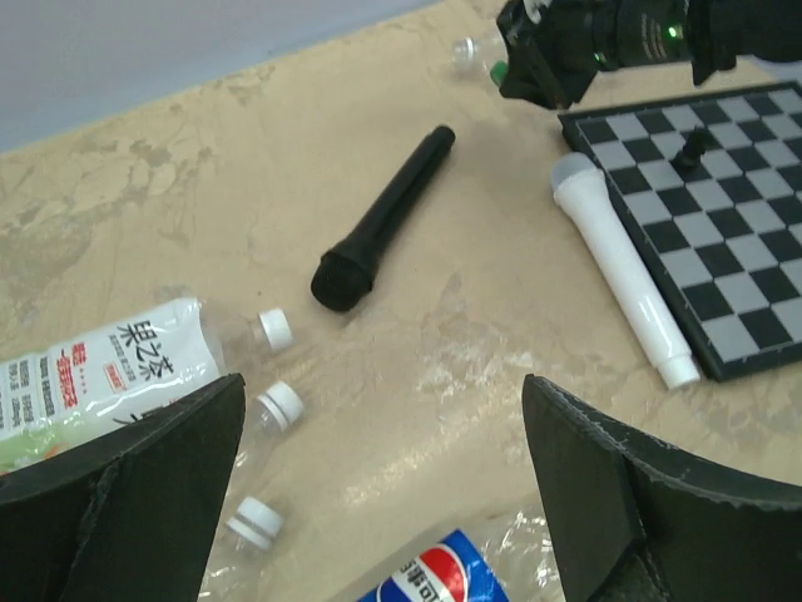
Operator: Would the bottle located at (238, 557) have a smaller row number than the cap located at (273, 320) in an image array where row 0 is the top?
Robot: no
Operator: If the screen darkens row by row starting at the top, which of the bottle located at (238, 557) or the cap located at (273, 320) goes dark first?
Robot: the cap
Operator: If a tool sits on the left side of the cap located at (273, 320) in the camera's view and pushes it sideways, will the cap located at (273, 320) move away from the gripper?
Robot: no
